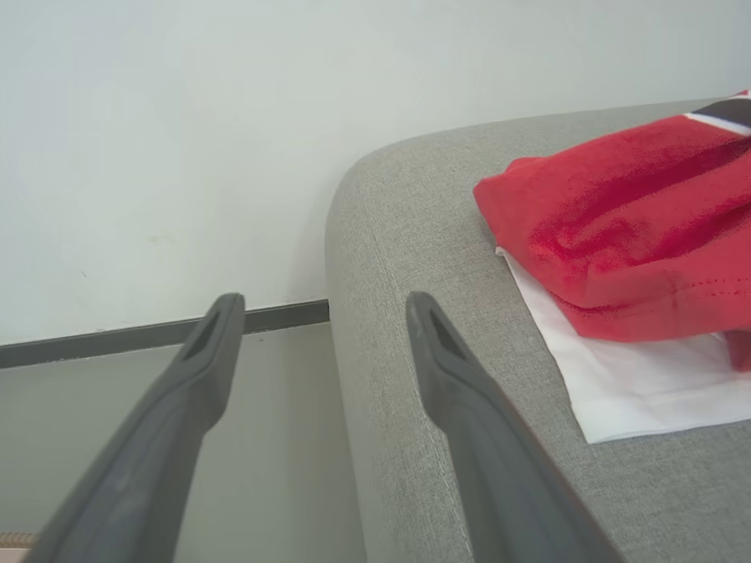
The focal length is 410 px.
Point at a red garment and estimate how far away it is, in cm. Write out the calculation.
Position in the image: (687, 227)
Edges: (664, 119), (738, 368)
Apparent size = √((738 - 664)² + (368 - 119)²) = 260 px
Real size ≈ 11.6 cm
Depth = focal length · real size / apparent size = 410 · 11.6 / 260 = 18.3 cm
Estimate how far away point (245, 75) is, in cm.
45.6
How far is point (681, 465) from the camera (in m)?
0.16
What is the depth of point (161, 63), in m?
0.44
